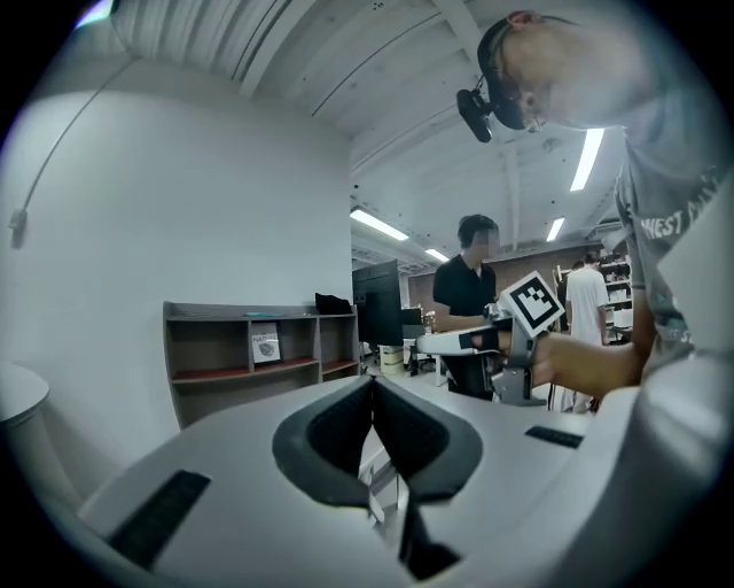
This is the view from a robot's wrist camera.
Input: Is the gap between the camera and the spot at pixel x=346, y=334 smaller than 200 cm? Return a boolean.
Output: True
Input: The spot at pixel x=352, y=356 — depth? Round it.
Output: Looking through the camera, the spot at pixel x=352, y=356 is about 100 cm away.
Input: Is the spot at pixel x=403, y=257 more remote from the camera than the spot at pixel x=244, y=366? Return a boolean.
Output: True
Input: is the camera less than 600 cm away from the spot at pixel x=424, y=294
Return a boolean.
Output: True
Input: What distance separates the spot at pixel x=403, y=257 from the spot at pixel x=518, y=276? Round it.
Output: The direct distance between the spot at pixel x=403, y=257 and the spot at pixel x=518, y=276 works out to 303 cm.
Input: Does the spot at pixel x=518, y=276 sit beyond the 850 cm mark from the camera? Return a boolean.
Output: False
